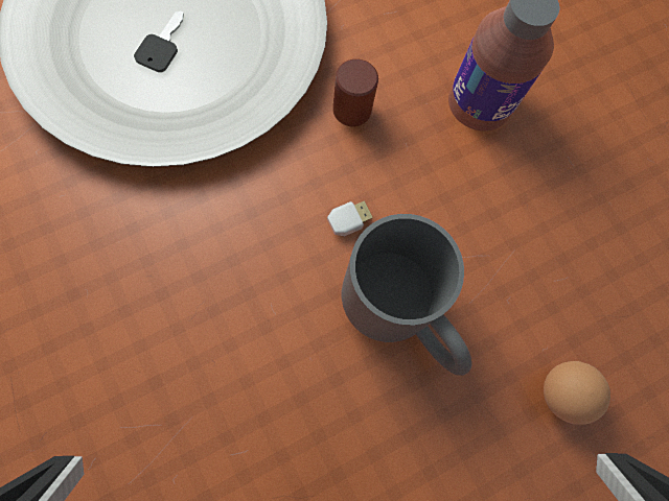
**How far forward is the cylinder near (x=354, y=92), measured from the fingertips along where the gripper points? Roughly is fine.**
about 0.30 metres

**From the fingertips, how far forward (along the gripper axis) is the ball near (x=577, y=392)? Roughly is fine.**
about 0.22 metres

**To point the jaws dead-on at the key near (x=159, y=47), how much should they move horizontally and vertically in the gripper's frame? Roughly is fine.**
left by 0.14 metres / up by 0.13 metres

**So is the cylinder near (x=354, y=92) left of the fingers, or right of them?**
right

